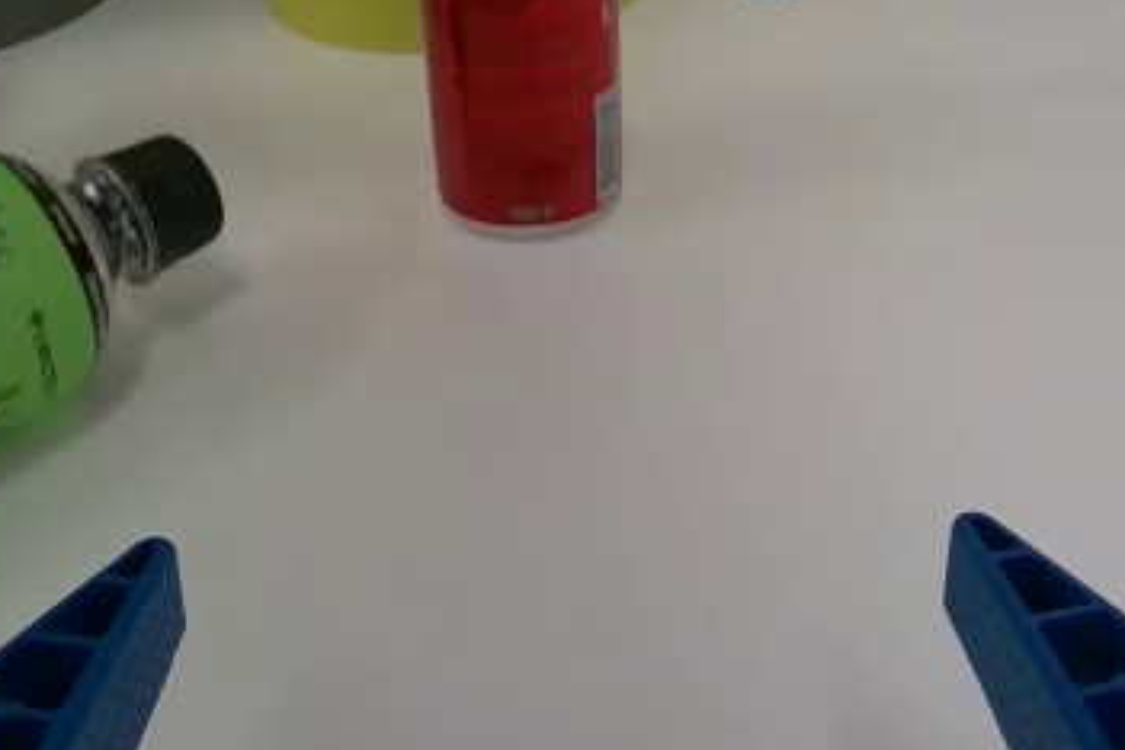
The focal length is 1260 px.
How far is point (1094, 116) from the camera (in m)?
0.398
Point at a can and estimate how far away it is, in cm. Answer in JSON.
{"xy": [524, 20], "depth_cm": 30.8}
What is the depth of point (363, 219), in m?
0.358
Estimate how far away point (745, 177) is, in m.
0.371
